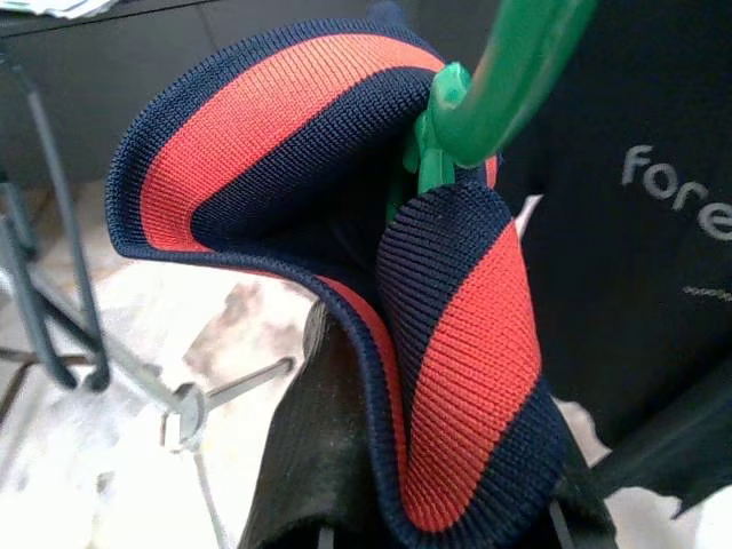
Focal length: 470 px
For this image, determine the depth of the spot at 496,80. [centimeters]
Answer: 6.1 cm
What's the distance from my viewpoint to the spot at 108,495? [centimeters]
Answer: 80.1 cm
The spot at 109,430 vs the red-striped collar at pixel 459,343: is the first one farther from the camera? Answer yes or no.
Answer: Yes
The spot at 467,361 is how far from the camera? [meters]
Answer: 0.054 m
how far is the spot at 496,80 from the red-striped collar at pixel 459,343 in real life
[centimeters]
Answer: 3.5 cm
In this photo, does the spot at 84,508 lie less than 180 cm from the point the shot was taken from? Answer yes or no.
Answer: Yes
